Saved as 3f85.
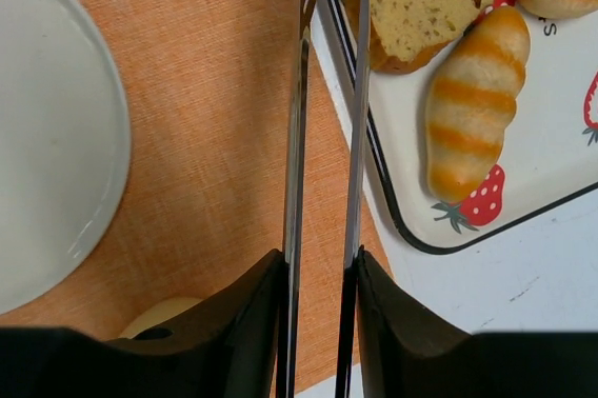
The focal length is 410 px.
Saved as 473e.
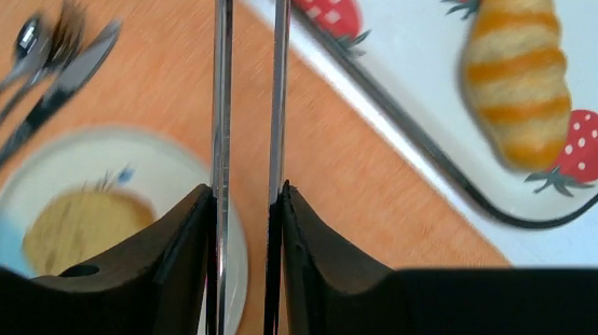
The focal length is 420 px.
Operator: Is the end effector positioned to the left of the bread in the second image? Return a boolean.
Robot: True
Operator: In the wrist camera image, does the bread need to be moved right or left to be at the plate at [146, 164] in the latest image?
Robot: Left.
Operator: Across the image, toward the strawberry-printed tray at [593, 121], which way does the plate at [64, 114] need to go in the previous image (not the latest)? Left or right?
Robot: Right.
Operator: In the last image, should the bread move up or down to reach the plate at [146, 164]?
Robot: Down.
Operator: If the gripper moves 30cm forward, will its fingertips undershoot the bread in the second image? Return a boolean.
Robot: False
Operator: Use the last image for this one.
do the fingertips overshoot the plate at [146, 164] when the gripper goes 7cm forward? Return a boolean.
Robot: False
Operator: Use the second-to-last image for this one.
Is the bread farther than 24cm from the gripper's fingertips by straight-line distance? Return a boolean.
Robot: False
